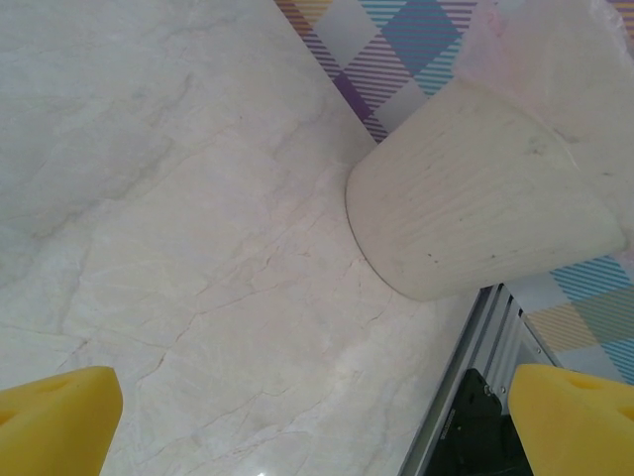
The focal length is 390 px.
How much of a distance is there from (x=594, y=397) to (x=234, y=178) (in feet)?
1.212

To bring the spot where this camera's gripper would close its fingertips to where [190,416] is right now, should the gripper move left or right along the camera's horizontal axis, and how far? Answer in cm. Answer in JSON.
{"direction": "left", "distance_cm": 9.1}

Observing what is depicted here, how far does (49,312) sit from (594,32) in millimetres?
419

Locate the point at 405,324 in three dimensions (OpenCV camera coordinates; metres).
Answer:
(0.114, 0.104, 0.472)

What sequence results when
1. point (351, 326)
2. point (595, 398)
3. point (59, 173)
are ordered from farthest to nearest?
1. point (351, 326)
2. point (59, 173)
3. point (595, 398)

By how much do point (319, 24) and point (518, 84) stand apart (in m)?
0.436

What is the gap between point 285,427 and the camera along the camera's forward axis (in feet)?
1.077

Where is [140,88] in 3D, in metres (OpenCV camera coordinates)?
(-0.167, -0.147, 0.377)

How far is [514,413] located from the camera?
0.093m

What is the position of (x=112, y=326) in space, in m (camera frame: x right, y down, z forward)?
(-0.145, 0.064, 0.281)

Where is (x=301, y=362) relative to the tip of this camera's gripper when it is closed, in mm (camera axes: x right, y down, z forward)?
(-10, 80, 271)

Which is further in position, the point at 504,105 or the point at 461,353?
the point at 461,353

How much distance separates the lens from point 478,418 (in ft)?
1.443

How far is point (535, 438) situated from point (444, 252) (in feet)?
1.080

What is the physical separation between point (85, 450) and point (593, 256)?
39.9cm

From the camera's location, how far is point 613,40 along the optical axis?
25.9cm

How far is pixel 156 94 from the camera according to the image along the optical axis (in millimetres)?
386

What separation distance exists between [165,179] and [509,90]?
12.04 inches

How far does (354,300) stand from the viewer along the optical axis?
43.6cm

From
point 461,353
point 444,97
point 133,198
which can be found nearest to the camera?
point 133,198

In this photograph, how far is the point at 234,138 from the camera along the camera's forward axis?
16.76 inches

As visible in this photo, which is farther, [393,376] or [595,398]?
[393,376]

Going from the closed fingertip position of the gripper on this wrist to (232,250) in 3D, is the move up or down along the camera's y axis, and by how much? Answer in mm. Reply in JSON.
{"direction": "up", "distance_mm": 25}

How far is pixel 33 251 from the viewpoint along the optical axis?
10.61 inches

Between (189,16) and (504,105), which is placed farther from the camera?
(189,16)

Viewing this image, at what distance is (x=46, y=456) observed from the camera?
68mm

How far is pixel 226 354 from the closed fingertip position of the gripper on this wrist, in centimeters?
24.9
